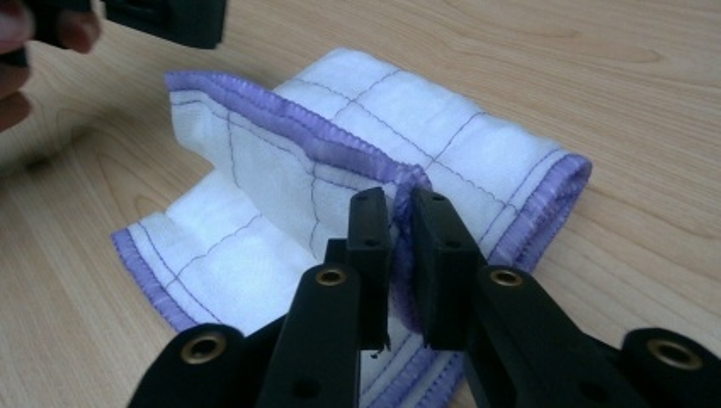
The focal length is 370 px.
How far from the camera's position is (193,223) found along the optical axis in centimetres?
15.8

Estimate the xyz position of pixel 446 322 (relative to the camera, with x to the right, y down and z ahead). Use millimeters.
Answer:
(18, 24, 75)

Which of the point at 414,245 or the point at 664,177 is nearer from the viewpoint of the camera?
the point at 414,245

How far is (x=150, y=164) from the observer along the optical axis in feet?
0.648

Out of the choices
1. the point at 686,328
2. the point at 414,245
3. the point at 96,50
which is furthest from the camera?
the point at 96,50

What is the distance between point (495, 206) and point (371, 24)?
0.568ft

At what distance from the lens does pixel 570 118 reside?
0.564ft

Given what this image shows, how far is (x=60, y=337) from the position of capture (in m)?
0.146

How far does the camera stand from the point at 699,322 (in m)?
0.116

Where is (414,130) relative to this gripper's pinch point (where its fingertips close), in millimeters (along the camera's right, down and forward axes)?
(13, -36, 34)

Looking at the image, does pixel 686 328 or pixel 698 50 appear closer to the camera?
pixel 686 328

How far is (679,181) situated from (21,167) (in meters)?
0.331

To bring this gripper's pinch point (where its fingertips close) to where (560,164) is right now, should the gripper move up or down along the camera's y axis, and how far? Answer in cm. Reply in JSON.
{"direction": "up", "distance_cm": 2.0}

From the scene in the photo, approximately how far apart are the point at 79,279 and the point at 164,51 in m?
0.178

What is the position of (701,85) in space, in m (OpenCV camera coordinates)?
(0.159, -0.055, 0.171)

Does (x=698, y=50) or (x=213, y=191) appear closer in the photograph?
(x=213, y=191)

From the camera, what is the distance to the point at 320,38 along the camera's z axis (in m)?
0.243

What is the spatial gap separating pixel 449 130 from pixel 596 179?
0.216 ft

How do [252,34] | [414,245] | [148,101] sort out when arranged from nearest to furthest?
[414,245] → [148,101] → [252,34]

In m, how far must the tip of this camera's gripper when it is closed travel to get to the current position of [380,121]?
0.057

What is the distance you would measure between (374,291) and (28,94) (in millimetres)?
317

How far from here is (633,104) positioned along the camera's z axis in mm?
171

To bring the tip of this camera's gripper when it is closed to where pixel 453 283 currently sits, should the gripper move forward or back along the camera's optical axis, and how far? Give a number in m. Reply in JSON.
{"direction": "back", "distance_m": 0.040}

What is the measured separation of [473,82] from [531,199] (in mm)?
99

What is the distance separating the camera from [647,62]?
0.186 meters

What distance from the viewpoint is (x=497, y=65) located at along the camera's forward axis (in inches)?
7.92

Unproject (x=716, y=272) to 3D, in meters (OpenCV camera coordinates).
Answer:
(0.120, 0.023, 0.124)
